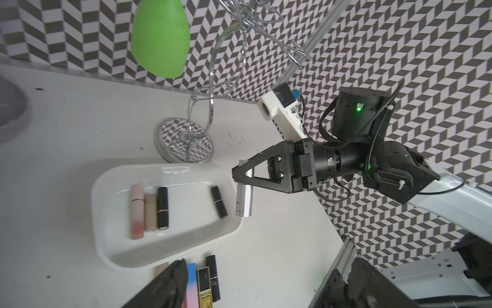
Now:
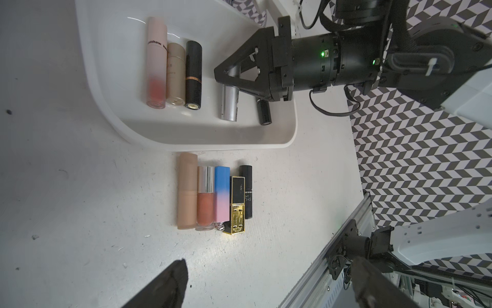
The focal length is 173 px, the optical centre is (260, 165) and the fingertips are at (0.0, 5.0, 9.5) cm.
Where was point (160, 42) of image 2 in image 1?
[139, 198]
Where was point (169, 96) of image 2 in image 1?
[146, 229]
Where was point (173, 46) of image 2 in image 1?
[147, 196]
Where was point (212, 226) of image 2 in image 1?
out of view
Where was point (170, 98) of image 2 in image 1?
[147, 229]
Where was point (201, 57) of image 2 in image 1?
[167, 195]
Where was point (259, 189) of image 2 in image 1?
[226, 271]
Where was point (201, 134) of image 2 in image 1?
[171, 246]
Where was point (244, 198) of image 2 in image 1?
[210, 284]
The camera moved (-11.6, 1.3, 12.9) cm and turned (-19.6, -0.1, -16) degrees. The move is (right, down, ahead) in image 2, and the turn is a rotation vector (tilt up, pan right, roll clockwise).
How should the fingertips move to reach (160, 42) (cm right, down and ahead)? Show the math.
Same point in image 1: (139, 198)
Lens distortion: small, but non-square pixels can throw off triangulation
Depth ≈ 20.7 cm
Right of the camera ≈ -12.1 cm
Down from the camera ≈ -13.9 cm
Offset = (right, down, depth) - fingertips = (-12.1, -13.9, 20.7) - (0.0, 5.0, 9.5) = (-12.1, -18.9, 11.2) cm
If I closed now, would that point be between the fingertips? no
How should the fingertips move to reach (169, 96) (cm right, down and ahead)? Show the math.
Same point in image 1: (146, 229)
Lens distortion: small, but non-square pixels can throw off triangulation
Depth ≈ 21.1 cm
Right of the camera ≈ -11.3 cm
Down from the camera ≈ -7.9 cm
Offset = (right, down, depth) - fingertips = (-11.3, -7.9, 21.1) - (0.0, 5.0, 9.5) = (-11.3, -12.9, 11.6) cm
If I closed now, would that point be between the fingertips? no
